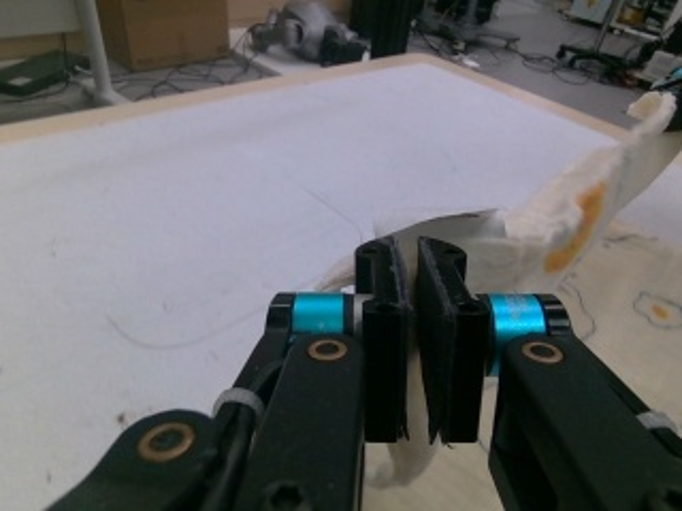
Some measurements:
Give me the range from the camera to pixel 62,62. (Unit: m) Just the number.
2.000
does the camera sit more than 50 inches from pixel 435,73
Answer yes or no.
no
